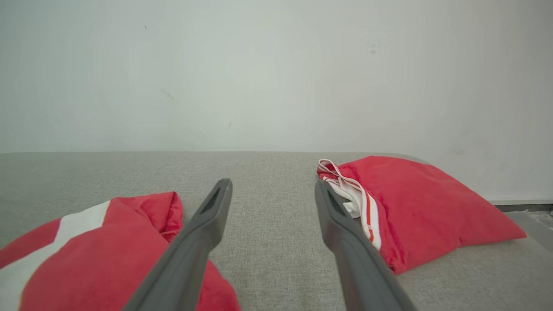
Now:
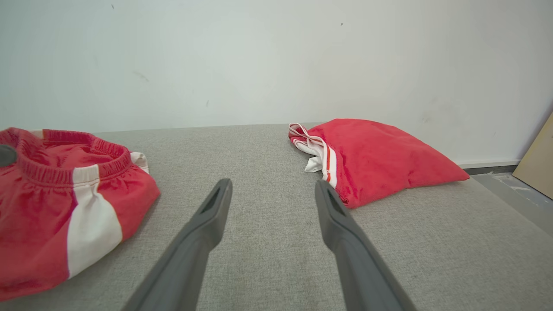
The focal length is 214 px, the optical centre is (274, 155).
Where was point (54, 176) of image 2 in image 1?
moved
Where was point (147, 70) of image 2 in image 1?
[173, 90]
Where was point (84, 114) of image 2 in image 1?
[108, 129]
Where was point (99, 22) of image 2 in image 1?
[131, 42]
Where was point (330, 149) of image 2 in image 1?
[369, 197]
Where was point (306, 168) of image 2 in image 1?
hidden
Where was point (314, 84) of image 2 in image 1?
[340, 111]
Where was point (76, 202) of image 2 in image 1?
moved
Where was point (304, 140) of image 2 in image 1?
[335, 178]
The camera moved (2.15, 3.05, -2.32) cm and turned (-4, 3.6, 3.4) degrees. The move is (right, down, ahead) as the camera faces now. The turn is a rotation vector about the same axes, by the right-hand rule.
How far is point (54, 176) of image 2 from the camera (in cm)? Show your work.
In image 1: it moved, so can't triangulate
Depth ≈ 15.8 cm
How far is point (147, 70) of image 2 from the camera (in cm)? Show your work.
In image 1: (173, 90)
Lens distortion: small
Corrected for the turn = (173, 90) rotated by (4, -3.6, -3.4) degrees = (149, 78)
Parallax in y = 78 - 70 = 8 px, too small to triangulate
Depth ≈ 55.5 cm
